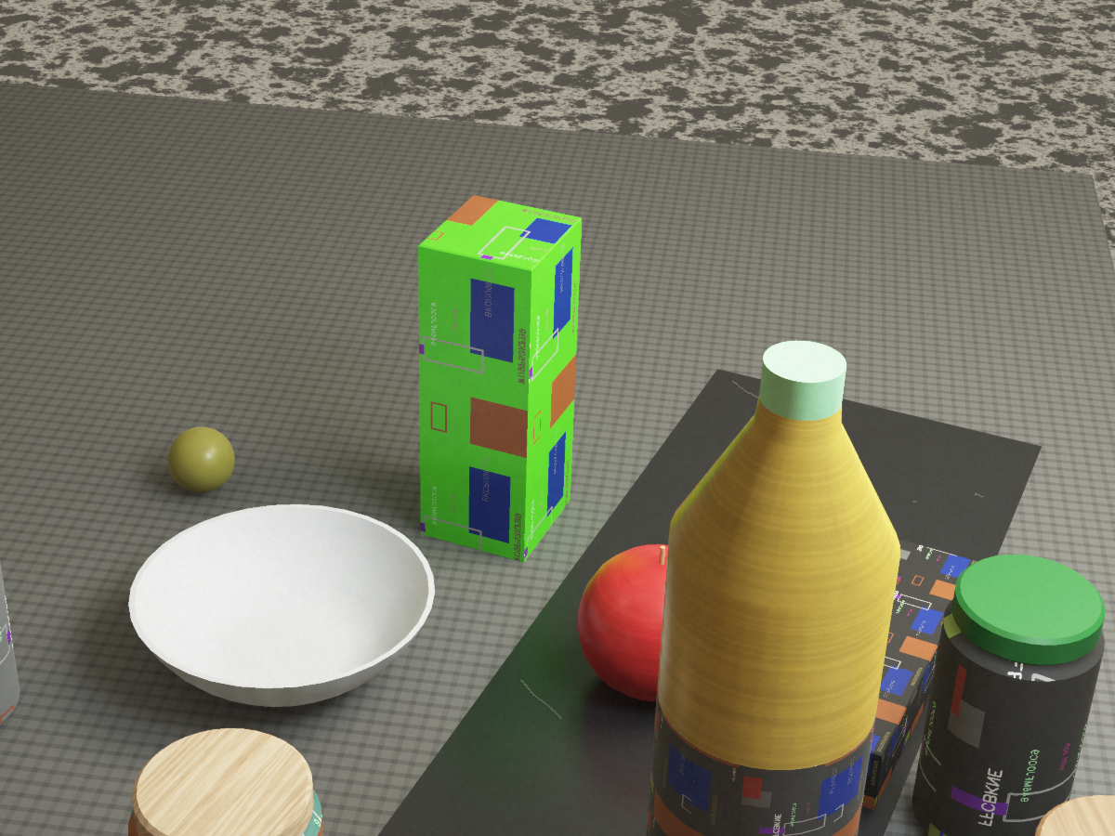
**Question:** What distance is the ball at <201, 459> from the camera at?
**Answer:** roughly 1.132 m

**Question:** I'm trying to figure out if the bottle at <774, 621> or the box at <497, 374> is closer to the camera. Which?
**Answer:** the bottle

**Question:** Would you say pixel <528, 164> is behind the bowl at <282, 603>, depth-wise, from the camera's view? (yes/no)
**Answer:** yes

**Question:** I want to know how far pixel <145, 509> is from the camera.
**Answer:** roughly 1.140 m

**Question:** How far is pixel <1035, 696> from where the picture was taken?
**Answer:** roughly 0.849 m

